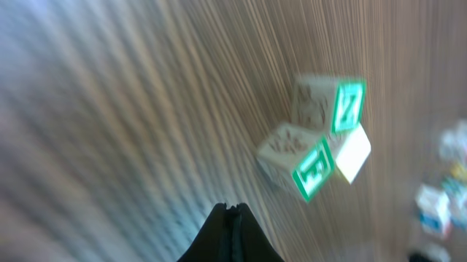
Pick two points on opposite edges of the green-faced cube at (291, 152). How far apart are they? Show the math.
Actual size ≈ 4.2 cm
Edge pixels: (270, 135), (326, 180)
Apparent size = sqrt((326 - 270)^2 + (180 - 135)^2) = 72 px
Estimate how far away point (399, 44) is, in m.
0.212
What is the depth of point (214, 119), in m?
0.124
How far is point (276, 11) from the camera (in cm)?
12.8
